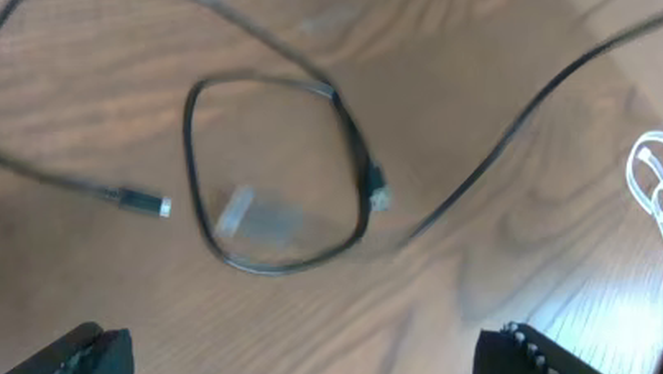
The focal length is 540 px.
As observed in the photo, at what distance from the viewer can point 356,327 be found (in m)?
0.341

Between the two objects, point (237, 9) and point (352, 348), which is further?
point (237, 9)

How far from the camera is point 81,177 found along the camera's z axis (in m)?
0.282

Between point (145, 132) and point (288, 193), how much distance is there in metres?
0.100

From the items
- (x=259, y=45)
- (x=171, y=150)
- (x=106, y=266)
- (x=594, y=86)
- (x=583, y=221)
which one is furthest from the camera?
(x=594, y=86)

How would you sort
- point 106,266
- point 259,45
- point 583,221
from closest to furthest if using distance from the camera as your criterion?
1. point 106,266
2. point 259,45
3. point 583,221

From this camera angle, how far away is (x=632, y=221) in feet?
1.975

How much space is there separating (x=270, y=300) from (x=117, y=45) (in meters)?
0.186

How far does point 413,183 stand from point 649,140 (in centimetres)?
46.4

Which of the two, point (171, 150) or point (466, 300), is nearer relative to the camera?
point (171, 150)

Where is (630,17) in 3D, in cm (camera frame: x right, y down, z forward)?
(42.1, -23.9, 75.8)

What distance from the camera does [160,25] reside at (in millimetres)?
356

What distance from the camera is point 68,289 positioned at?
256 mm

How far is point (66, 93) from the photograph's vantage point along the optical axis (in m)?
0.297

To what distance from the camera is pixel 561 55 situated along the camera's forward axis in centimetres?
69.5

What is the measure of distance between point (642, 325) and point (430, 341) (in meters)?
0.277

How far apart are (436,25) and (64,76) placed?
38.2 centimetres

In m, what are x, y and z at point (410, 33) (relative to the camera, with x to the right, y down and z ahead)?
(0.077, -0.150, 0.521)

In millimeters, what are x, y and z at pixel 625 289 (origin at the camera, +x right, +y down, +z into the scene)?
(286, 99, 535)

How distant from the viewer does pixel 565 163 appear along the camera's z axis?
57.4 centimetres

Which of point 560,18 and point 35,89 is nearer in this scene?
point 35,89

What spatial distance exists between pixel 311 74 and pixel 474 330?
0.744 ft

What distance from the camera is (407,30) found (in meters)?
0.520
